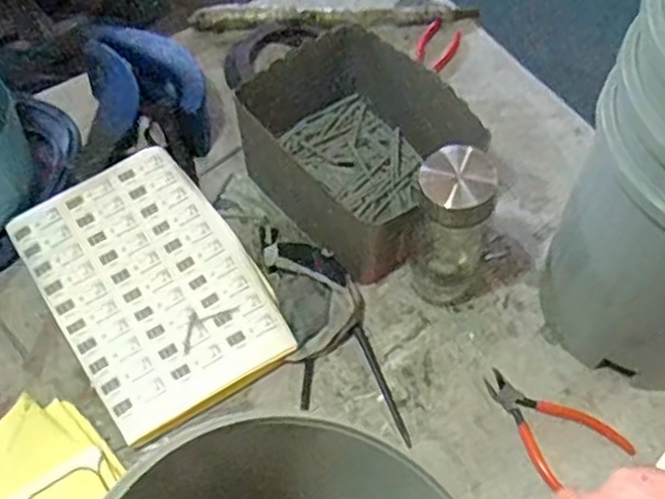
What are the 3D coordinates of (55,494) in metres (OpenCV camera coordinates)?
(-0.239, 0.212, 0.634)

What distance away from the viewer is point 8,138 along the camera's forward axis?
79.4 centimetres

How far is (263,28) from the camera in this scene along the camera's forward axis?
97.3 centimetres

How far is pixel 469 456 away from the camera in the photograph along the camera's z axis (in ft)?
2.23

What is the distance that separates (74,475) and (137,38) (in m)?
0.50

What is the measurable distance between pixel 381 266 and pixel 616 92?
0.30m

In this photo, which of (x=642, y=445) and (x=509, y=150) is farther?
(x=509, y=150)

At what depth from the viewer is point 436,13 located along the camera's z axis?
1.01 metres

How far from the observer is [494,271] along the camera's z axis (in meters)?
0.79

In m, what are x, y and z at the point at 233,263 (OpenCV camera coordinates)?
(-0.101, 0.014, 0.752)

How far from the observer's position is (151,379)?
27.15 inches

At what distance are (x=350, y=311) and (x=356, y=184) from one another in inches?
7.21

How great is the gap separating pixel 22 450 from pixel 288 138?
439mm

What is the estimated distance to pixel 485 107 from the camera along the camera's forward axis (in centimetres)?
92.0

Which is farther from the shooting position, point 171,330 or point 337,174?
point 337,174

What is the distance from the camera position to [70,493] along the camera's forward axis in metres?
0.63

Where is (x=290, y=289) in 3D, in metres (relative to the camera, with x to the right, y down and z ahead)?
(-0.043, 0.041, 0.748)

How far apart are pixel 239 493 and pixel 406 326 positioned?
0.26 m

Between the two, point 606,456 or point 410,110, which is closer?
point 606,456

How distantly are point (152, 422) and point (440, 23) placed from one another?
646mm

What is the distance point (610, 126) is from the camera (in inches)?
21.29
